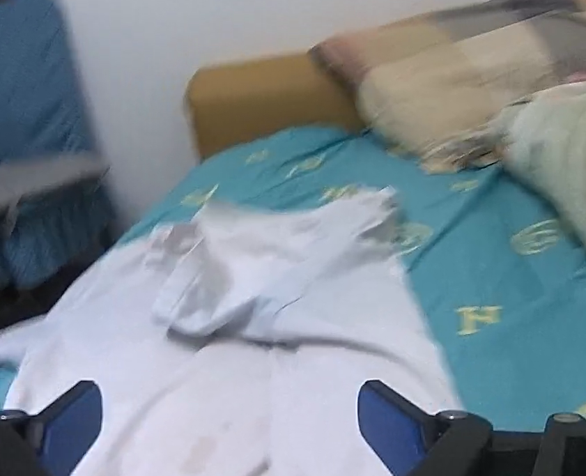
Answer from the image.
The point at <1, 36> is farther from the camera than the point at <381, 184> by 431 millimetres.
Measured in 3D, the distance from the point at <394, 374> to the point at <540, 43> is 858 millimetres.
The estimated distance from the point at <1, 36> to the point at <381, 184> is 1154 millimetres.
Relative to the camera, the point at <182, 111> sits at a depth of 1309 millimetres.
